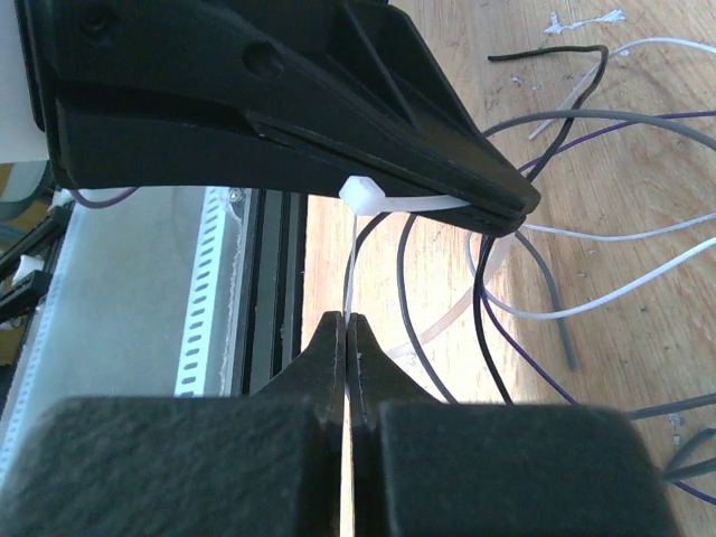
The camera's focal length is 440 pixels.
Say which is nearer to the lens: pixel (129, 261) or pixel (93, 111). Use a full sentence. Comparing how far pixel (129, 261) and pixel (93, 111) are from the camera, the nearer is pixel (93, 111).
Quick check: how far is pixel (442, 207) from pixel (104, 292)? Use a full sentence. The distance from pixel (442, 207) to pixel (104, 292) is 48.7 cm.
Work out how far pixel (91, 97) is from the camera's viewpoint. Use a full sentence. The scene depth at pixel (91, 97) is 10.0 cm.
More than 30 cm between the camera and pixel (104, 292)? Yes
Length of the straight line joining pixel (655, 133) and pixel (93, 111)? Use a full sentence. Going straight from pixel (655, 133) to pixel (93, 111) covers 21.0 cm.
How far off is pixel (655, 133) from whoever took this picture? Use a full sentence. Pixel (655, 133) is at a depth of 18.9 cm.
